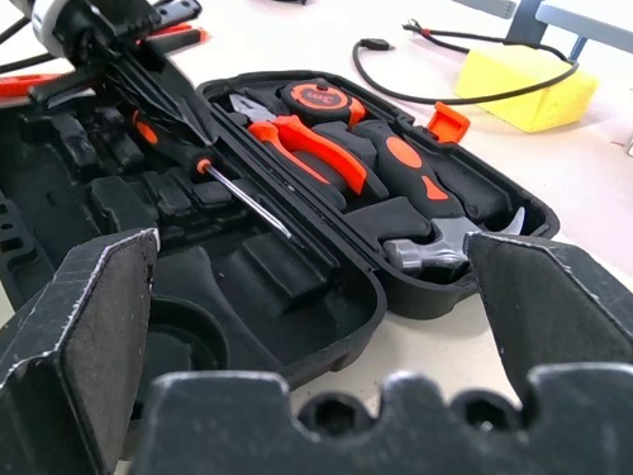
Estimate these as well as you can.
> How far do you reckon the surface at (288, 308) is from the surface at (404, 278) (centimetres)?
6
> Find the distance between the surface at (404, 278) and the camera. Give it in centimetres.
24
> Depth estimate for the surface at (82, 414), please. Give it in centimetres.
6
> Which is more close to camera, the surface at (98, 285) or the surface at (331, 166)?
surface at (98, 285)
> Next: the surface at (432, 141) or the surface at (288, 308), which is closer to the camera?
surface at (288, 308)
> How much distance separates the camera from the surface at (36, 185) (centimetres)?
27
